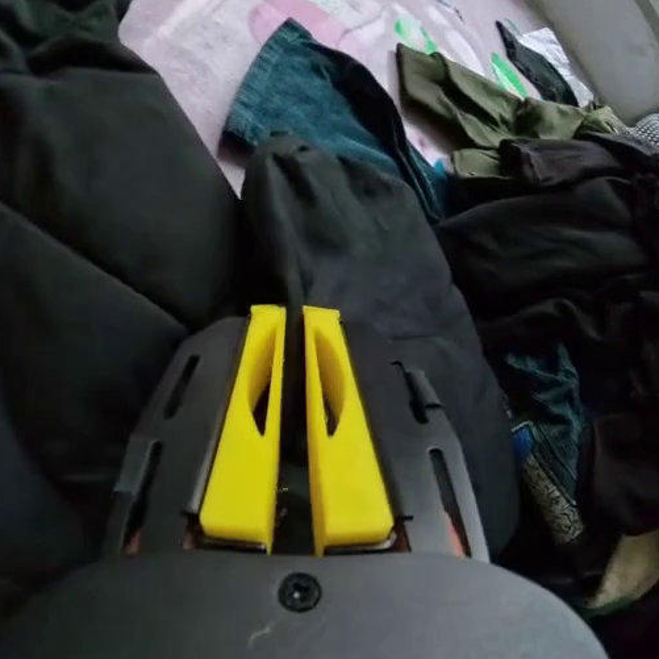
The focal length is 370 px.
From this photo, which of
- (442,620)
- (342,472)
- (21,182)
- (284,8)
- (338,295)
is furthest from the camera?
(284,8)

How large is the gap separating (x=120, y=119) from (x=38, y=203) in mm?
70

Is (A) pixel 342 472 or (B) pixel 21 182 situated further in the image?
(B) pixel 21 182

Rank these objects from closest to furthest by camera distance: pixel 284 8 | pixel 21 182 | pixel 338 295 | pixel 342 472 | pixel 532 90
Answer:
pixel 342 472, pixel 21 182, pixel 338 295, pixel 284 8, pixel 532 90

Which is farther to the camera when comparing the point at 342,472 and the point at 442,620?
the point at 342,472

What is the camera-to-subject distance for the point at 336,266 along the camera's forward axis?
232mm

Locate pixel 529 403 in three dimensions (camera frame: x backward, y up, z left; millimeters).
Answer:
(-279, -61, -165)

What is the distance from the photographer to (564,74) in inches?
32.15

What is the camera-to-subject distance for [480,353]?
27.9 cm

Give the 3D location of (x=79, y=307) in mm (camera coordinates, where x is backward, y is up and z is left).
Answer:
(-140, 9, 111)

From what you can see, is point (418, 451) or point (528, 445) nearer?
point (418, 451)

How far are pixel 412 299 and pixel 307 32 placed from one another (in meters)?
0.288

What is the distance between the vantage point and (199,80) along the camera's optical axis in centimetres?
25.1

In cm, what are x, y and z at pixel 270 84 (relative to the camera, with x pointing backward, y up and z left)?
(-27.6, 21.3, 4.8)

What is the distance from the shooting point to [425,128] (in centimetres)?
41.2

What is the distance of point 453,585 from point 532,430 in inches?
10.54

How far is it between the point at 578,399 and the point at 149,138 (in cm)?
36.9

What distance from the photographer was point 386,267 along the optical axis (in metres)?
0.261

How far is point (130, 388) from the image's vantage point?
0.491 ft

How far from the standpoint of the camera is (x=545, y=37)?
79.7 cm

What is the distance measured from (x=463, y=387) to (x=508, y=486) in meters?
0.089

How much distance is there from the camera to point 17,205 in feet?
0.439
